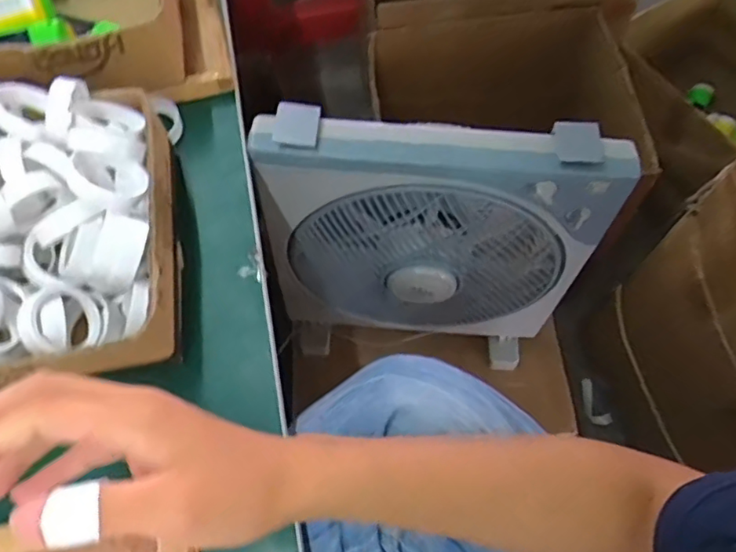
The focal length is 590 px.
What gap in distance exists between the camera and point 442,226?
62.4 cm

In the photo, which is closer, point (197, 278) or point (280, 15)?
point (197, 278)

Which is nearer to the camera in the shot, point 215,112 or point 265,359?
point 265,359

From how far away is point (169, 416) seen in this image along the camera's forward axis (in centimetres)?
28.0

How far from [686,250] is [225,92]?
2.034 ft

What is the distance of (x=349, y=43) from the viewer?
1.511m

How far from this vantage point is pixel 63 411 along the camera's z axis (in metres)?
0.261

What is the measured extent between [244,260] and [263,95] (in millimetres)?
827

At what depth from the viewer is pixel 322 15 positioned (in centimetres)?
154.7

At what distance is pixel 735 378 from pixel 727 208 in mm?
222

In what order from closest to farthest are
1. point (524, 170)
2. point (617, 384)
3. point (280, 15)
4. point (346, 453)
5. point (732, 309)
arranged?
point (346, 453) < point (524, 170) < point (732, 309) < point (617, 384) < point (280, 15)

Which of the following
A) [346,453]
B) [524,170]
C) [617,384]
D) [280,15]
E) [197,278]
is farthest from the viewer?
[280,15]

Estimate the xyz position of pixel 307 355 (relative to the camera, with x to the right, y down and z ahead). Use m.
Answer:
(-0.092, 0.122, 0.902)

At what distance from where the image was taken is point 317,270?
2.310 feet

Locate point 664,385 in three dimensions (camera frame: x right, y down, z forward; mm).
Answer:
(385, 142, 765)

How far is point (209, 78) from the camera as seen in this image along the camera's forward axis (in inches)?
21.81

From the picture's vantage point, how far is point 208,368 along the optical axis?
45.8cm

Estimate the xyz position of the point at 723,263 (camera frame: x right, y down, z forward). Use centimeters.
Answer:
(41.8, -1.4, 69.1)

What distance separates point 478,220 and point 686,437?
44.5cm

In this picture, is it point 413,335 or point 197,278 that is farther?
point 413,335

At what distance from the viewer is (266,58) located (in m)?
1.185

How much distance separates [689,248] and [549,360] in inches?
9.43

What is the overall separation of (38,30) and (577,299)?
0.982 meters
